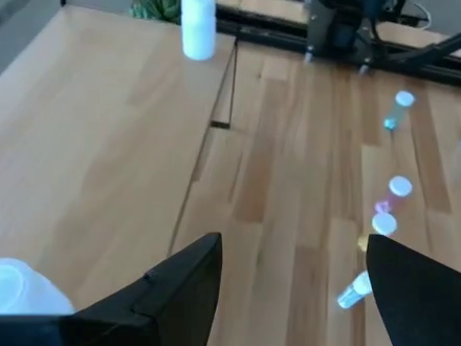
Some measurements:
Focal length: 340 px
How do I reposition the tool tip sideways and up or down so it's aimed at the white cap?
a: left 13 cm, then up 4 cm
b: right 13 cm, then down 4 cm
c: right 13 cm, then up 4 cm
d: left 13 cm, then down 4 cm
d
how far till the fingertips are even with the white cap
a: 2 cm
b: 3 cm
b
